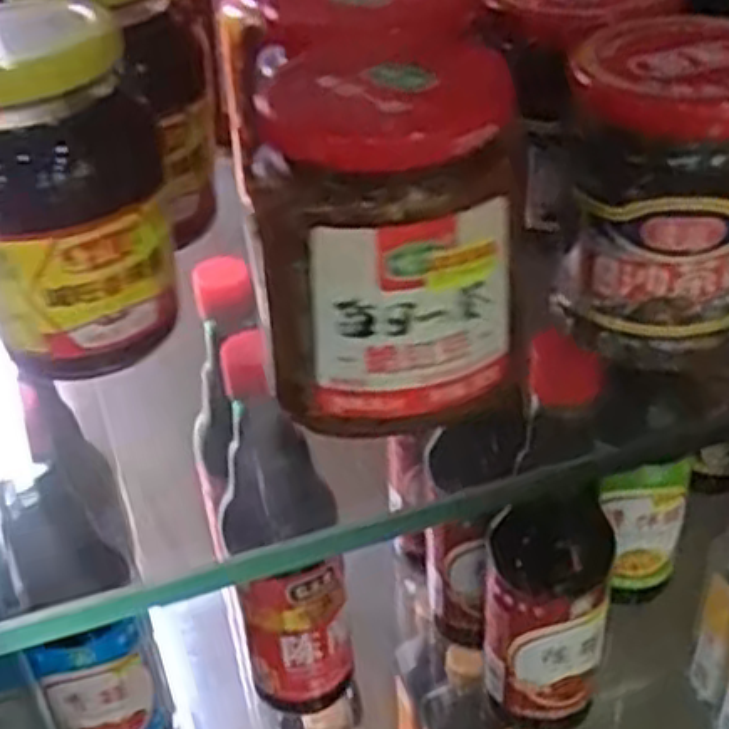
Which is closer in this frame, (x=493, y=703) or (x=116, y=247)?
(x=116, y=247)

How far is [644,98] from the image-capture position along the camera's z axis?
0.952 feet

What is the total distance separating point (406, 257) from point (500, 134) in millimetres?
38

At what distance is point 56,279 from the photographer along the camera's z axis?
314 mm

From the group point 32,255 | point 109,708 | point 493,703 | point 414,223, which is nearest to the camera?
point 414,223

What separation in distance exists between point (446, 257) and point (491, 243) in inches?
0.57

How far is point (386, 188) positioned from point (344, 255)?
0.067 feet

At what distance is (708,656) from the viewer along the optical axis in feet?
2.96

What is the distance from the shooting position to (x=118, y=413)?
23.47 inches

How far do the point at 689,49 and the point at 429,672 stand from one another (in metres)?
0.54

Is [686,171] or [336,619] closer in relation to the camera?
[686,171]

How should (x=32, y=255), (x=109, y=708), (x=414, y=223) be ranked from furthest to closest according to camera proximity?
(x=109, y=708)
(x=32, y=255)
(x=414, y=223)

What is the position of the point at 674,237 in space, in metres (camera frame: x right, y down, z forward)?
(0.088, -0.036, 0.303)

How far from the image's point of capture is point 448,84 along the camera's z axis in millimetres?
272

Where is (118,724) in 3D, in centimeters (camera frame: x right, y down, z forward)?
(-12.8, 18.7, 53.2)

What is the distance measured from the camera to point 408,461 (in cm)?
67.6

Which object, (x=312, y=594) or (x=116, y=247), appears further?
(x=312, y=594)

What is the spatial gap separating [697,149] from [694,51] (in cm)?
3.8

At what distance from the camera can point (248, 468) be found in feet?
1.65

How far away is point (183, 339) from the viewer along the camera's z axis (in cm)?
56.0

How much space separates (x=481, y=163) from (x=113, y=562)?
385 millimetres

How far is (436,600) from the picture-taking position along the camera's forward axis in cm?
61.2

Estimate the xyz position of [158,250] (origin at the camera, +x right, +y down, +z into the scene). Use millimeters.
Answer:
(-66, -36, 334)
